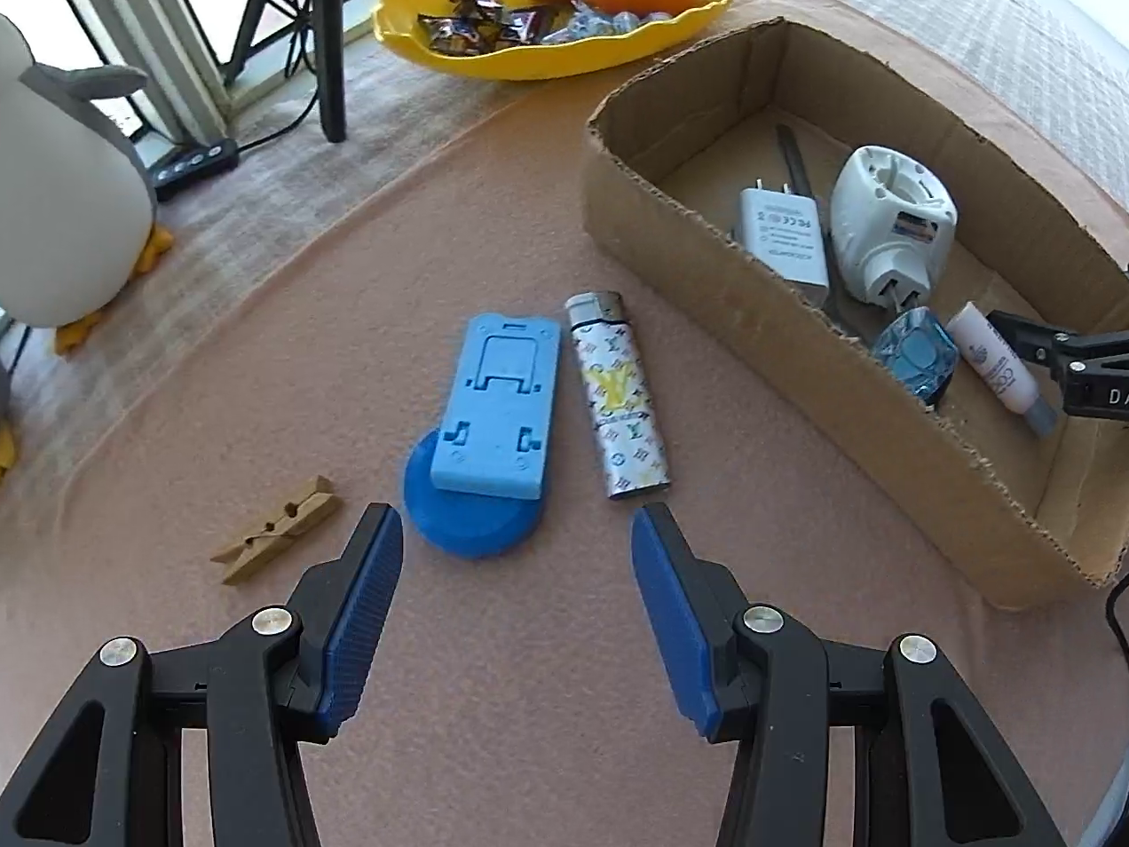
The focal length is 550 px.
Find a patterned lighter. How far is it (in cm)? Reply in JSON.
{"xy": [618, 397], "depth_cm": 19.2}
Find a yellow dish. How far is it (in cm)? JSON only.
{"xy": [440, 42], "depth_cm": 26.5}
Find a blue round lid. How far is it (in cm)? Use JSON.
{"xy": [471, 526], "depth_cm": 17.4}
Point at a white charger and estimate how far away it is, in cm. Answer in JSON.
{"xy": [782, 233], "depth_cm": 19.1}
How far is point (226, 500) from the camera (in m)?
0.200
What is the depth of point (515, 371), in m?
0.200
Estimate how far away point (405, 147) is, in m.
0.285
